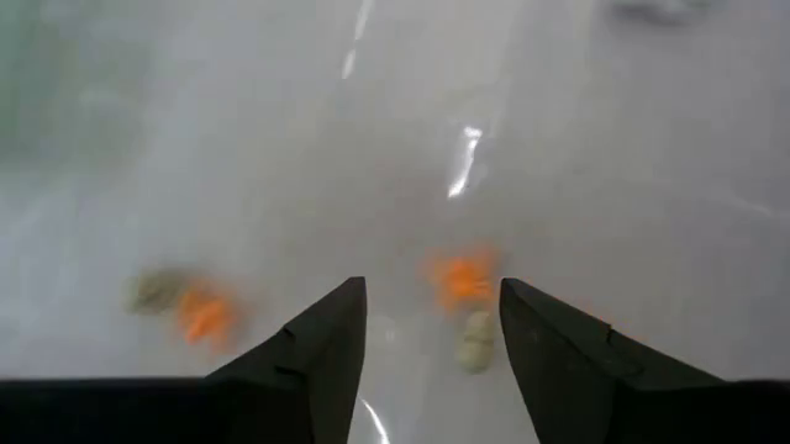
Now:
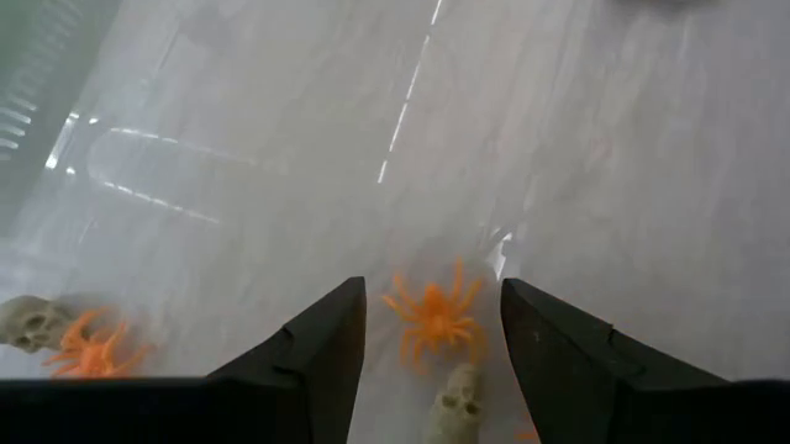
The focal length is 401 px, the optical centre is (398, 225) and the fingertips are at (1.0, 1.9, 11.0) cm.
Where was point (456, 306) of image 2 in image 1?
[476, 272]
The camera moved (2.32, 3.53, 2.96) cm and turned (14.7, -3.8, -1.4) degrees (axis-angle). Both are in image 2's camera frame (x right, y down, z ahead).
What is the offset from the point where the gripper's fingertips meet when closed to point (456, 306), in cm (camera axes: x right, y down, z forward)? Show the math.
Match in image 1: (476, 272)
Lens distortion: small
With the camera's turn undone = (476, 272) rotated by (-14.7, 3.8, 1.4) degrees = (508, 386)
Disparity in y = 386 - 306 = 80 px
Pixels from centre = 386 - 225 = 161 px
Depth = (focal length * move down - pixels from centre * move ahead) / disparity = (401 * 3.53 - 161 * 2.96) / 80 = (1415.53 - 476.56) / 80 = 938.97 / 80 = 11.7 cm
Right of the camera = (x - centre x) * depth / focal length = (456 - 398) * 11.7 / 401 = 1.7 cm
Down from the camera = (y - centre y) * depth / focal length = (306 - 225) * 11.7 / 401 = 2.4 cm
Offset = (right, down, depth) - fingertips = (1.7, 2.4, 11.7) - (1.0, 1.9, 11.0) = (0.7, 0.5, 0.7) cm
Between the fingers? maybe
